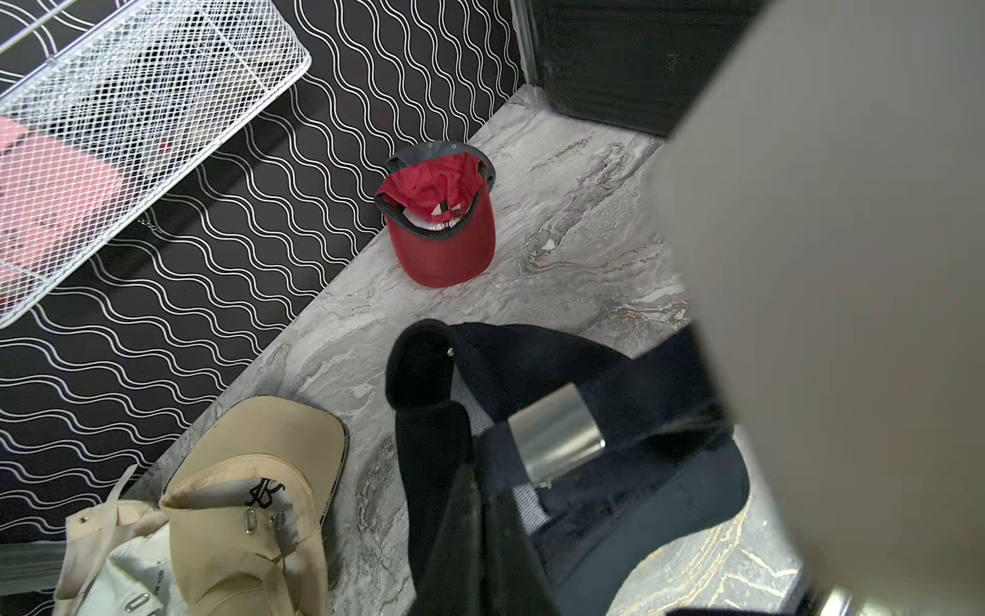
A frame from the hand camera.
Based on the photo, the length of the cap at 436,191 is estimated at 27 cm.
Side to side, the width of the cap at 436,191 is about 17 cm.
